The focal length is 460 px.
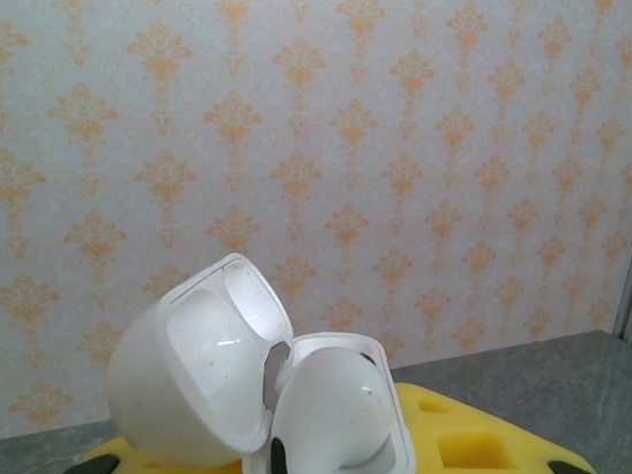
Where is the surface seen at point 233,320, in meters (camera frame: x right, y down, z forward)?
(-0.013, 0.014, 0.074)

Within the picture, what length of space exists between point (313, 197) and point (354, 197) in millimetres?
53

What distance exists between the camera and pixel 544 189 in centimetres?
66.7

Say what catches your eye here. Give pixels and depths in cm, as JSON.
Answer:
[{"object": "white charging case", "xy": [332, 471], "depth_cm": 5.9}]

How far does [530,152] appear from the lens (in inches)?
25.15

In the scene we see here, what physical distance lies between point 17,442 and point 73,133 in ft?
1.111

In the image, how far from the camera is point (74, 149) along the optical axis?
0.447m

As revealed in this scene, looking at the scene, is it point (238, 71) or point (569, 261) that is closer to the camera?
point (238, 71)

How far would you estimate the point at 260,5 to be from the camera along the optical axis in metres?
0.467

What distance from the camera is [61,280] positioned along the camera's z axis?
476 millimetres

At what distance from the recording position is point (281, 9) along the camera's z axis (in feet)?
1.556

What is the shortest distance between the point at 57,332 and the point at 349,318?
346 mm

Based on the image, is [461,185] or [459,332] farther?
[459,332]

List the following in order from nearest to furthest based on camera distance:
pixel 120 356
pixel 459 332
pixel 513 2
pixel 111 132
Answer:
1. pixel 120 356
2. pixel 111 132
3. pixel 513 2
4. pixel 459 332

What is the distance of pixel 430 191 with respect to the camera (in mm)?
600

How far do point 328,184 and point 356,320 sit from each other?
194 millimetres

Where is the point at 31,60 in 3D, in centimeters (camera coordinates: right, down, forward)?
(-25.8, -16.0, 41.6)

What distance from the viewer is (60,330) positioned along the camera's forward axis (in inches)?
19.26
